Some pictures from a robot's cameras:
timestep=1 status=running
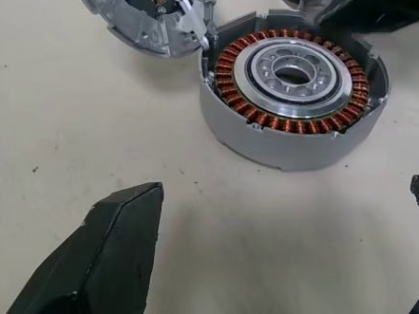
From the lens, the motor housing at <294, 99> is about 16 cm away.
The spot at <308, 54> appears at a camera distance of 18 cm.
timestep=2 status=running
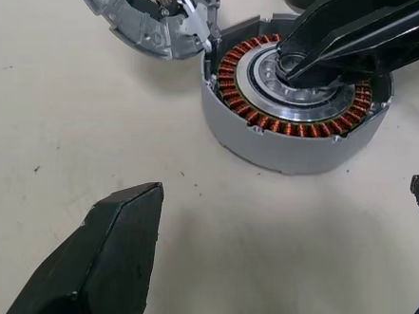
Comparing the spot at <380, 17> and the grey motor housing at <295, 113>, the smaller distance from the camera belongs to the spot at <380, 17>.
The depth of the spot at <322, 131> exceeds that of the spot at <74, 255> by 9 cm.
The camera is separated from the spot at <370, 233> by 15 cm.
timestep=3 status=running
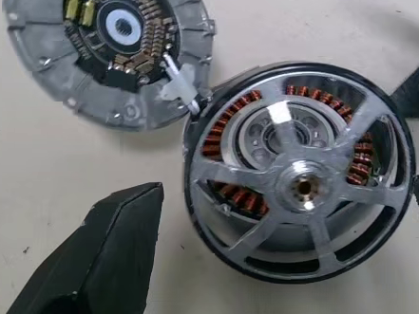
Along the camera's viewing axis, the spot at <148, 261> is 10 cm out.
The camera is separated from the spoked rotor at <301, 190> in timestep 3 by 11 cm.
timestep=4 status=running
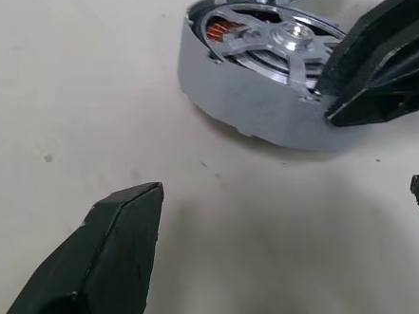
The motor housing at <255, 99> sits 13 cm from the camera.
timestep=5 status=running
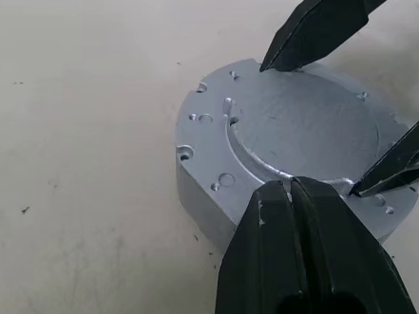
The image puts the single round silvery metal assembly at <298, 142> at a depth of 12 cm.
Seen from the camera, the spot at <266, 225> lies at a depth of 7 cm.
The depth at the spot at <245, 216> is 8 cm.
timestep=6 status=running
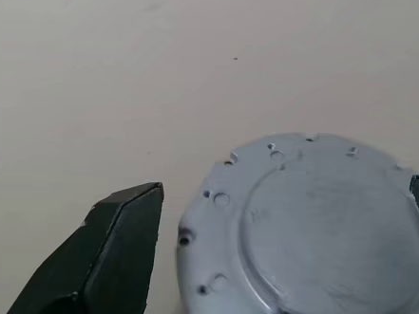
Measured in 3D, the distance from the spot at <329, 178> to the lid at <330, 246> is 2 cm.
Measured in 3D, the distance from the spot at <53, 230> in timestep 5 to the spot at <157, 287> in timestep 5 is 4 cm.
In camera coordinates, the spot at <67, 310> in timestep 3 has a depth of 6 cm.
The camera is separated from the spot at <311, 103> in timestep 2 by 16 cm.
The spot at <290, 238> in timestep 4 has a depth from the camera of 14 cm.
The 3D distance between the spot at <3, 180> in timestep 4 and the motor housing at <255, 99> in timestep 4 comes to 10 cm.
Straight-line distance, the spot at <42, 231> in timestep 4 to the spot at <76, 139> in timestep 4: 4 cm.
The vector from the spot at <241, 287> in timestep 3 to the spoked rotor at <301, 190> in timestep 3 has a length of 5 cm.
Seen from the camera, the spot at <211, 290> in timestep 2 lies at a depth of 14 cm.
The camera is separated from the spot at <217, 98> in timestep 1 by 16 cm.
